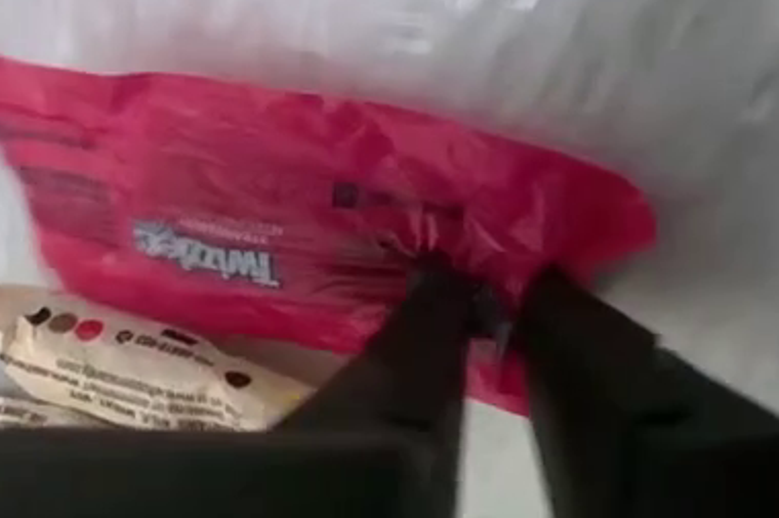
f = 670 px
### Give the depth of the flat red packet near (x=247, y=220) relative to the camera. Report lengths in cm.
9.4

